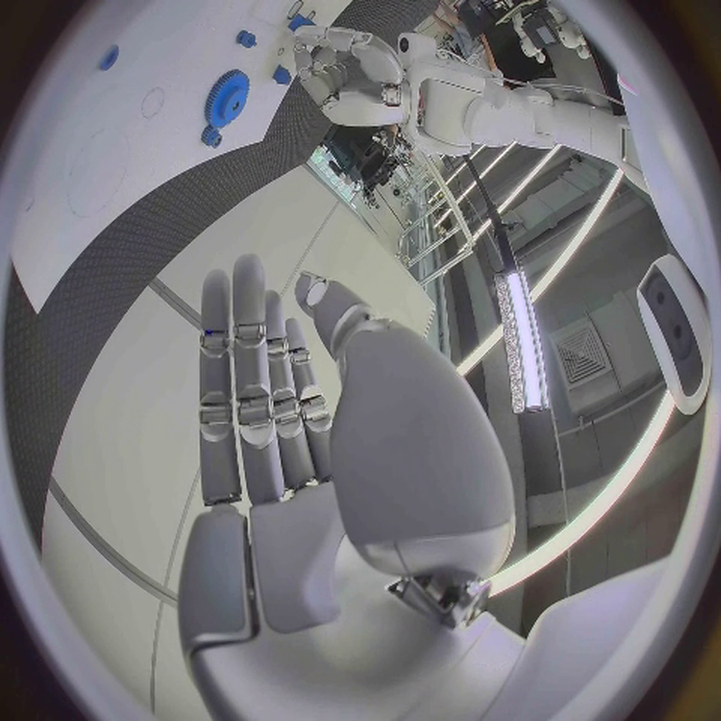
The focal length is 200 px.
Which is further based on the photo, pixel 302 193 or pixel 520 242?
pixel 520 242

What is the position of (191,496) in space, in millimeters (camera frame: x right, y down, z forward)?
(-955, 639, 871)

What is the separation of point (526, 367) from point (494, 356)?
214.1 cm

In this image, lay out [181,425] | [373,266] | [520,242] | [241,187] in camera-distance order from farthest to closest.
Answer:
[520,242] > [373,266] > [181,425] > [241,187]

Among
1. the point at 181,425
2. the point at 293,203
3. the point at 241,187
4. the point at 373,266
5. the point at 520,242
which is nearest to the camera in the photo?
the point at 241,187

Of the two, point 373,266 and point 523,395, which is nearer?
point 523,395

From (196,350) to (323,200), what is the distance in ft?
3.763

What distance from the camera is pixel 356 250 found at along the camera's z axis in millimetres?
1427

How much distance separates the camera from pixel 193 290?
3.087ft

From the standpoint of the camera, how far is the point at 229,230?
3.335 feet

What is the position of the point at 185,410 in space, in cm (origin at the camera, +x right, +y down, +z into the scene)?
(-93.8, 22.2, 89.4)

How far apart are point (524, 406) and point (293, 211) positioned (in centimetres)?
147.2

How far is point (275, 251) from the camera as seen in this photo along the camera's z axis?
3.848 ft

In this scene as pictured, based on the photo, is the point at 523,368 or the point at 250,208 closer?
the point at 523,368

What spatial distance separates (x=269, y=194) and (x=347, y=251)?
638 millimetres

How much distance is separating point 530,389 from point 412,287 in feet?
4.467

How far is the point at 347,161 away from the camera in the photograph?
1.626 m

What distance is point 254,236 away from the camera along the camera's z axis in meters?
1.100

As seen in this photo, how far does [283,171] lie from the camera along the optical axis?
0.502 m

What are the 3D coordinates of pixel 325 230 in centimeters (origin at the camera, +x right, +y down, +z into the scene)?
(-20.0, -73.5, 131.1)

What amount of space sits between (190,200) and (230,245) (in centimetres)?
102.1

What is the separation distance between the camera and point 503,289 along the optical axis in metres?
0.554

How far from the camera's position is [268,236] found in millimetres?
1139
